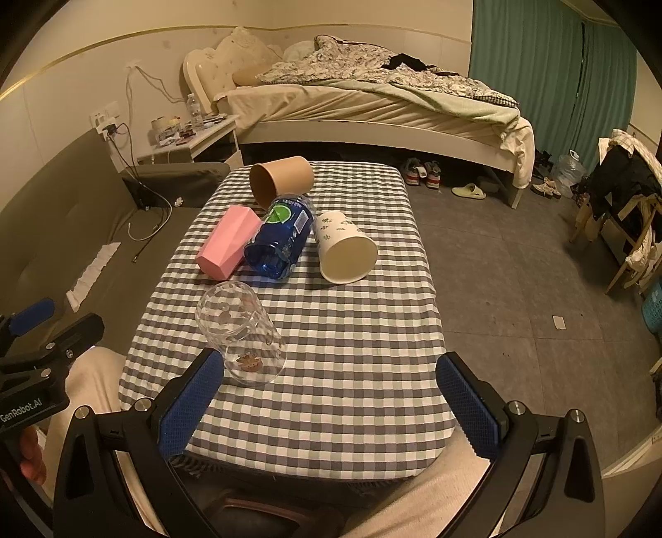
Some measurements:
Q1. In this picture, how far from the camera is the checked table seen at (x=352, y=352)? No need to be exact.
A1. 26 cm

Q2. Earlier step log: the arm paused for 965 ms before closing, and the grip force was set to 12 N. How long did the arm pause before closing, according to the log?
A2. The arm paused for 965 ms before closing.

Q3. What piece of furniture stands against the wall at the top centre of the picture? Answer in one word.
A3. Bed

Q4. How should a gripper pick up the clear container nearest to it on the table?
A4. Close the jaws gently around its sides so it isn't crushed or sent rolling.

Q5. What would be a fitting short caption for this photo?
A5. Gripper facing containers in a bedroom

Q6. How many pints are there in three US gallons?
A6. 24 pints

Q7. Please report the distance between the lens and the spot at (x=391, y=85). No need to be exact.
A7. 105 cm

